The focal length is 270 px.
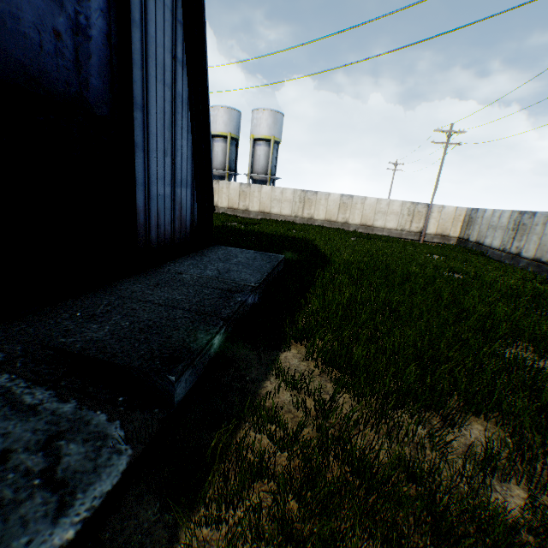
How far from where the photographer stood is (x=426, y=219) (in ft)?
78.5

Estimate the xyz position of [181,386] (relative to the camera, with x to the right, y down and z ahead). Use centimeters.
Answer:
(-128, 155, 376)

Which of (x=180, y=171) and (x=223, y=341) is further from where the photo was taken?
(x=180, y=171)

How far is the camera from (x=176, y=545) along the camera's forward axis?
2.43 m

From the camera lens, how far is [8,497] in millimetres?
2354

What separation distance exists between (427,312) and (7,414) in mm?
8911

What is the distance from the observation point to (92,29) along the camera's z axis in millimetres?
5254

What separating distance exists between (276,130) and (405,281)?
29.5 m

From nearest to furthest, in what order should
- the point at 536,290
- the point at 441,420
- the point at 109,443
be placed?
the point at 109,443 < the point at 441,420 < the point at 536,290

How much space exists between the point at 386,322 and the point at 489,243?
2043 centimetres

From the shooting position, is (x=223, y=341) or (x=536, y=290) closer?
(x=223, y=341)

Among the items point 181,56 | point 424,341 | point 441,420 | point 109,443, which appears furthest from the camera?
point 181,56

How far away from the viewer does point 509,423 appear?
435 centimetres

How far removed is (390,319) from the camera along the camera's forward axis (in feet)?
25.6

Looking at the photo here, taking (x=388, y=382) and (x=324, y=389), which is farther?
(x=324, y=389)

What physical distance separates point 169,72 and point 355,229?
2333 cm

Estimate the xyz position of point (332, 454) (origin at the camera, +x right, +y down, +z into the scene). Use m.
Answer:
(0.74, 2.29, 3.48)

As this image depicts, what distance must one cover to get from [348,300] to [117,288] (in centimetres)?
604

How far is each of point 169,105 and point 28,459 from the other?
851 cm

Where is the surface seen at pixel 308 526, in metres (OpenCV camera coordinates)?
(0.34, 2.47, 2.69)

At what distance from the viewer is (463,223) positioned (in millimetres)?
26312

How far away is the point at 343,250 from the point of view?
15875 millimetres

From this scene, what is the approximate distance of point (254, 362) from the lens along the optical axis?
5152mm
